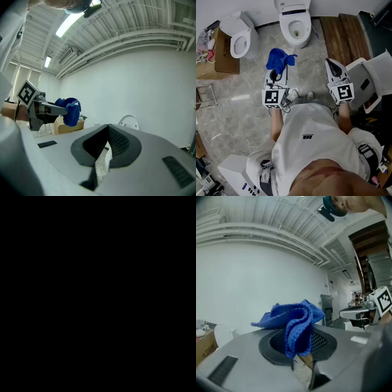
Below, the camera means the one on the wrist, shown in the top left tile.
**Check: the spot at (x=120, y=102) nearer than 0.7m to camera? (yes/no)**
no

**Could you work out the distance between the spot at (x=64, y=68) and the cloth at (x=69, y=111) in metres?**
about 3.32m

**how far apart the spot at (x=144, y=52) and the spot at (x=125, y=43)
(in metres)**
about 0.51m

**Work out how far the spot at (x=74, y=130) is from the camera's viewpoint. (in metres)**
about 1.31m

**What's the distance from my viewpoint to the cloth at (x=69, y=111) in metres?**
about 0.21m

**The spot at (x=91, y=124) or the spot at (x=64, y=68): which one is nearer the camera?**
the spot at (x=91, y=124)

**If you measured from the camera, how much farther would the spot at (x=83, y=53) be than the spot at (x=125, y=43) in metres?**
about 0.65m

